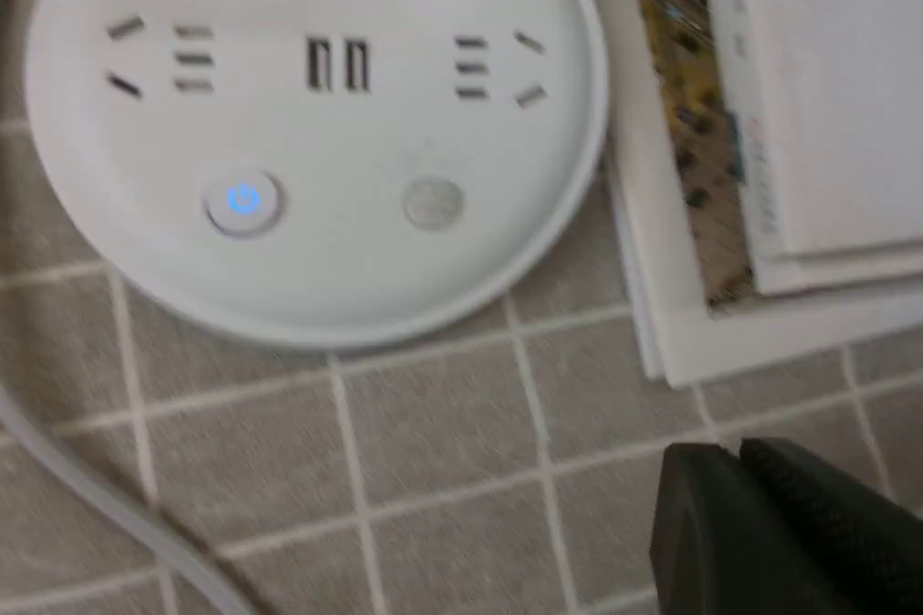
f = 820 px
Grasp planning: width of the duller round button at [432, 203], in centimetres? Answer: 1.4 cm
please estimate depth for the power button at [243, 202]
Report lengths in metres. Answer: 0.178 m
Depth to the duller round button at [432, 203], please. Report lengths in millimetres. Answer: 188 mm
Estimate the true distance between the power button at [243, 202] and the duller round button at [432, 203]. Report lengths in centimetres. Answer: 4.2 cm
